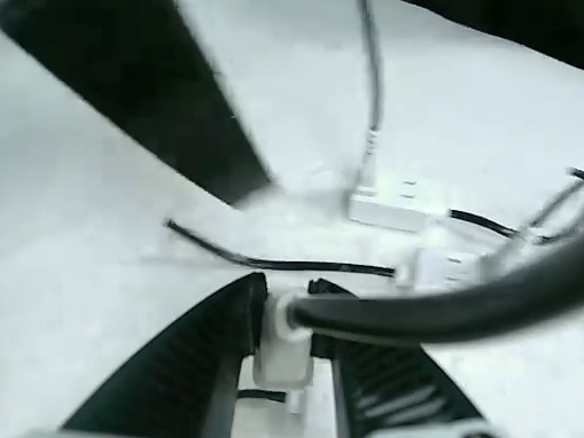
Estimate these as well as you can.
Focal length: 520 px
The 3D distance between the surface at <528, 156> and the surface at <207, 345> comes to thirty-two centimetres.
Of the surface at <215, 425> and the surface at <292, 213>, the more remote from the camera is the surface at <292, 213>.
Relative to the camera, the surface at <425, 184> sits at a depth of thirty centimetres.
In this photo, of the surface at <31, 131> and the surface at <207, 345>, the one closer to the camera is the surface at <207, 345>.
